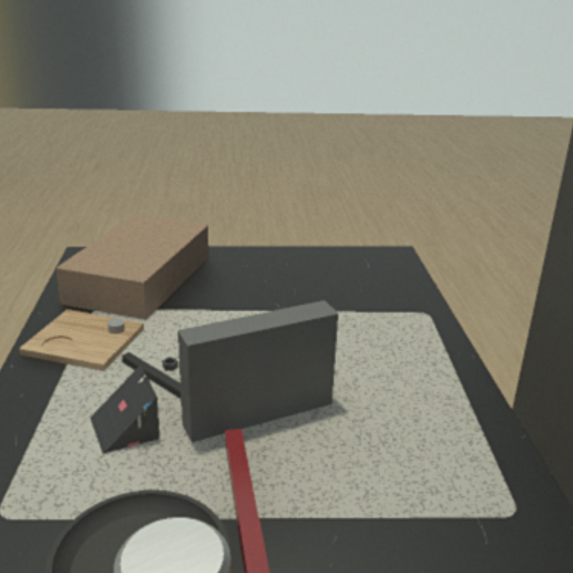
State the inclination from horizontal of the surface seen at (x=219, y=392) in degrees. ~90°
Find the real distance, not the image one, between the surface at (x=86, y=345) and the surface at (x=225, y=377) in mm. ~234 mm
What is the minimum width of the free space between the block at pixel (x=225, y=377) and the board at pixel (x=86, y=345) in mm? ~137 mm
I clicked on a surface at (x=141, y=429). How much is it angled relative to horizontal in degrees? ~90°
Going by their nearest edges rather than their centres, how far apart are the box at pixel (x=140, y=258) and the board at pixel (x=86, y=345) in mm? ~22 mm
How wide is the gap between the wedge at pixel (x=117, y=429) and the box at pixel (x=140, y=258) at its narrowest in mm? ~182 mm
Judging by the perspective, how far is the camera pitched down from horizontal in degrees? ~26°
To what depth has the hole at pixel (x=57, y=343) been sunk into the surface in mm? ~3 mm
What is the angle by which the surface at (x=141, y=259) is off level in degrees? ~0°
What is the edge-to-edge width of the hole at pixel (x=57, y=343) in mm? ~35 mm
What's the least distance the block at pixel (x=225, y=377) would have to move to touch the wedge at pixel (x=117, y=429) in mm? ~26 mm
